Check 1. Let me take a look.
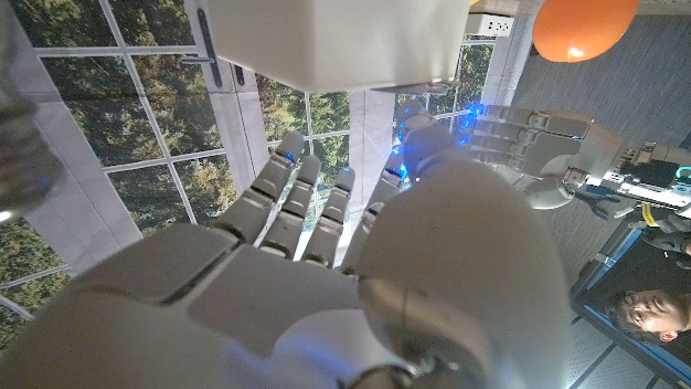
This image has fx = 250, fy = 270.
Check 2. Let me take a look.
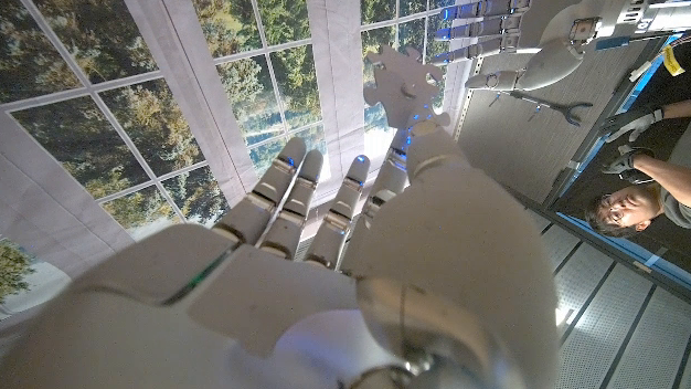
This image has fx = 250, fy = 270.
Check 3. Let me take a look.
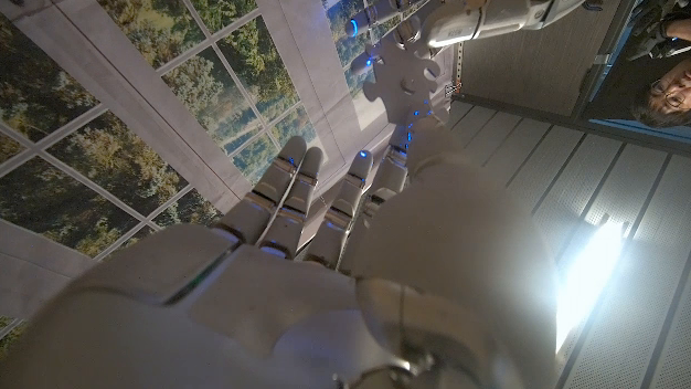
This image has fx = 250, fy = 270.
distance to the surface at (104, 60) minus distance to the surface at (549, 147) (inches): -50.3
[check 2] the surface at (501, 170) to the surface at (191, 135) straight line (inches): 88.4
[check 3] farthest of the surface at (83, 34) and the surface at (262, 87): surface at (262, 87)
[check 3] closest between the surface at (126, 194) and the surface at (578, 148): surface at (126, 194)
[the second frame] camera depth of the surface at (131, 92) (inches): 19.5
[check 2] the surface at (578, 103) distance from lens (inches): 59.8
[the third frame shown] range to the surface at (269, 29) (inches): 21.8
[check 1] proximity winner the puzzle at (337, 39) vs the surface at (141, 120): puzzle at (337, 39)
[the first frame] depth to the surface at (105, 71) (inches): 18.2
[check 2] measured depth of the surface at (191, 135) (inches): 23.2
